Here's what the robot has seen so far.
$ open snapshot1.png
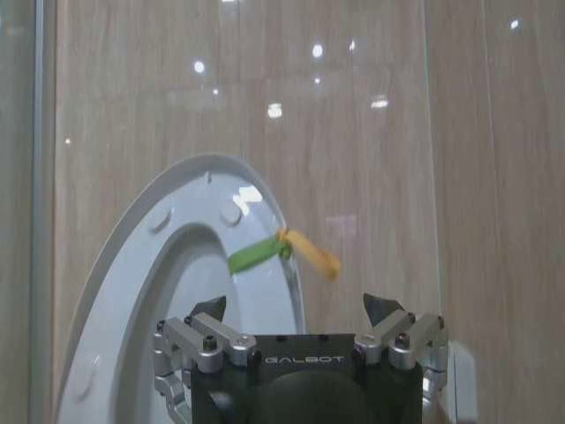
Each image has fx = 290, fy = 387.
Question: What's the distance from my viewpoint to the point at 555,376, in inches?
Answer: about 13.6 inches

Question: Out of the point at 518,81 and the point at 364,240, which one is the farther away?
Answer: the point at 364,240

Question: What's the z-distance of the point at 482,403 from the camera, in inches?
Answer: about 20.0 inches

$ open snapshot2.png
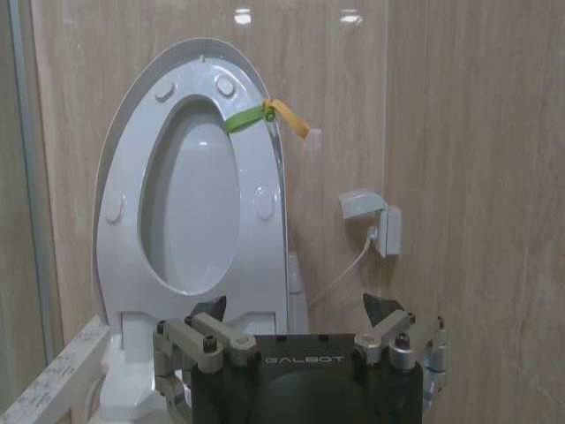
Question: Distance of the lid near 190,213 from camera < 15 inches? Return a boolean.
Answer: false

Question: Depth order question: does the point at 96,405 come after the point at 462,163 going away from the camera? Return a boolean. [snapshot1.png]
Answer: false

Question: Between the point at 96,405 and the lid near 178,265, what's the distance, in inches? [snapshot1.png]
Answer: about 7.4 inches

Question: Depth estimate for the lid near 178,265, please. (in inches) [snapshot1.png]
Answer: about 19.3 inches

